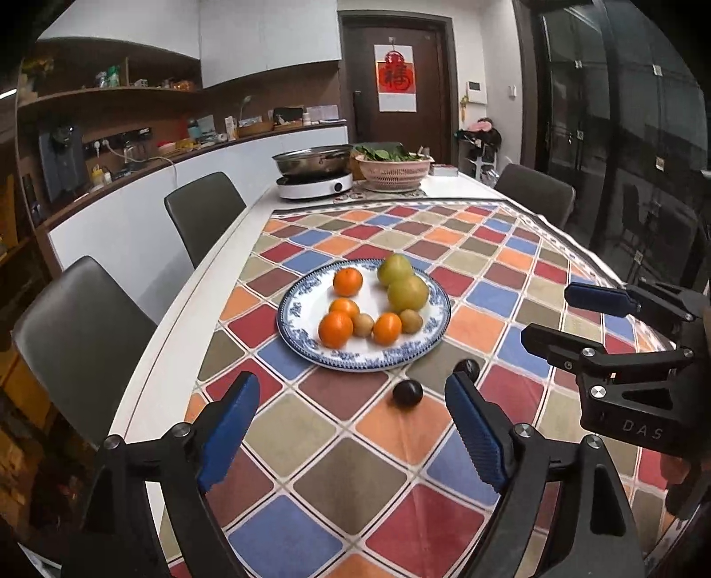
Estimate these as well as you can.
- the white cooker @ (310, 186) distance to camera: 734 millimeters.
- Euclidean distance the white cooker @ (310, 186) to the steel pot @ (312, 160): 77 millimeters.
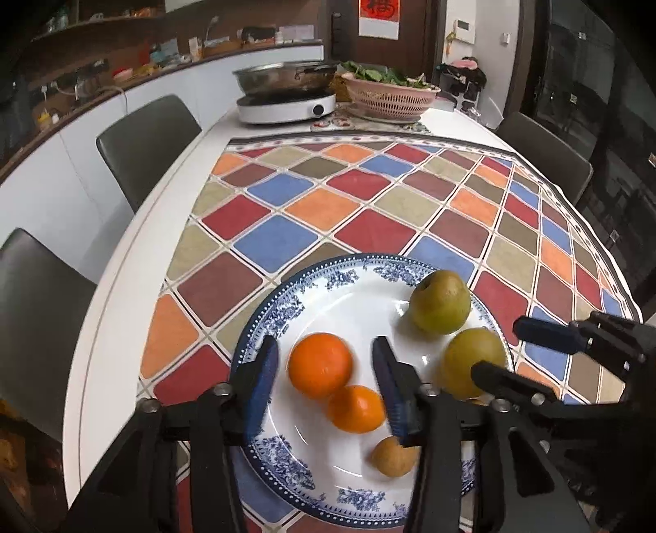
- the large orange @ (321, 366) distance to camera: 116 millimeters.
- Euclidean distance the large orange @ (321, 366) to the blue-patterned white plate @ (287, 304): 89 millimeters.
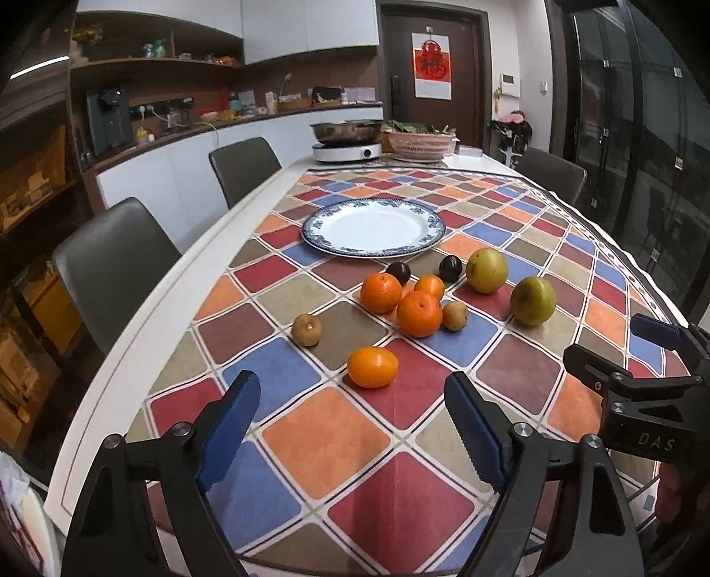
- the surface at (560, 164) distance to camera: 628 millimeters.
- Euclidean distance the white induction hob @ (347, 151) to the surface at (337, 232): 540 millimeters.
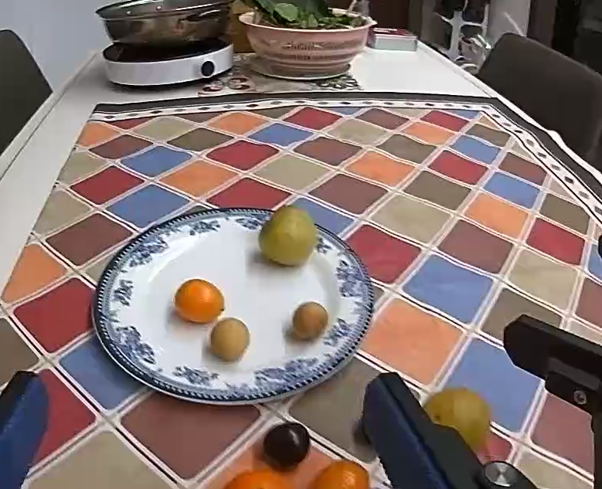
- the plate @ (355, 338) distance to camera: 330 millimeters.
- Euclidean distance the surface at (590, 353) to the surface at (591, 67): 2005 millimeters.
